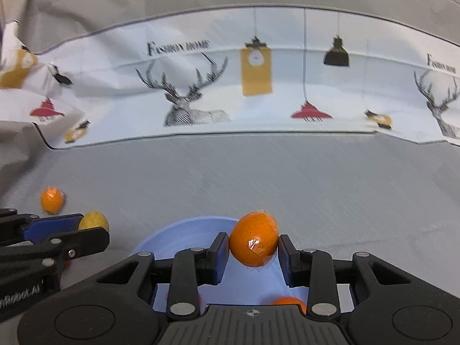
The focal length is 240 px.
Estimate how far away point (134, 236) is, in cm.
26.9
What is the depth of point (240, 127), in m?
0.410
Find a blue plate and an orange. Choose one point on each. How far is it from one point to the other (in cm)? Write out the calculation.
Blue plate: pixel (242, 285), depth ≈ 23.2 cm
Orange: pixel (253, 239), depth ≈ 13.4 cm
Gap across the image ≈ 7.5 cm
Depth gap = 23.2 - 13.4 = 9.8 cm
Distance = sqrt(gap across the image^2 + depth gap^2) = sqrt(7.5^2 + 9.8^2) = 12.3 cm
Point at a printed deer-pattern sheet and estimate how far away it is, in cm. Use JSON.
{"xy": [237, 69], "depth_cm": 45.4}
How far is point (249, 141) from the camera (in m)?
0.387
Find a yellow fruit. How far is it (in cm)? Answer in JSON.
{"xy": [92, 219], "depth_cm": 15.2}
